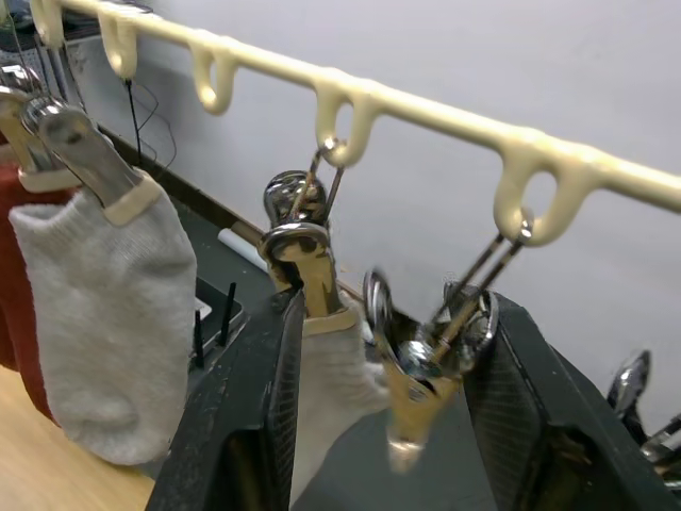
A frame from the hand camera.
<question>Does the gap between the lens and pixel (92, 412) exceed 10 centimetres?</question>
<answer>yep</answer>
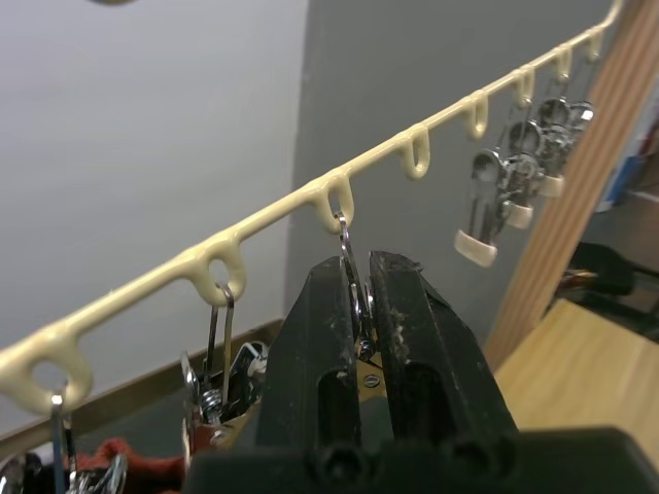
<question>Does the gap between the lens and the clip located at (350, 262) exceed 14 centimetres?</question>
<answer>nope</answer>
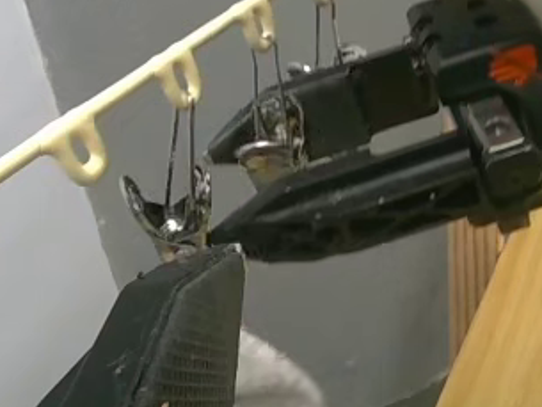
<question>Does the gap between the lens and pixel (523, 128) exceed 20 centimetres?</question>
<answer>nope</answer>
